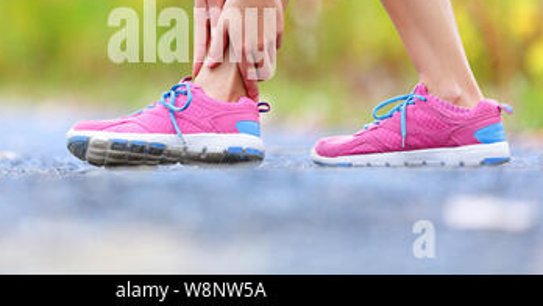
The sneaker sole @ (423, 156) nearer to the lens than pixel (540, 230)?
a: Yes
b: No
b
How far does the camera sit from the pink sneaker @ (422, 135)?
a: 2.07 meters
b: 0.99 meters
a
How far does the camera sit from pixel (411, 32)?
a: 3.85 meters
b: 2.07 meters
b
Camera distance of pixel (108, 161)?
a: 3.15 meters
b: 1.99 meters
b
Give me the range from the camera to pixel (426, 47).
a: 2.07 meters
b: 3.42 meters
a
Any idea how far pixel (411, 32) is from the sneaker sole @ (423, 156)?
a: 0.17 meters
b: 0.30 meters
a
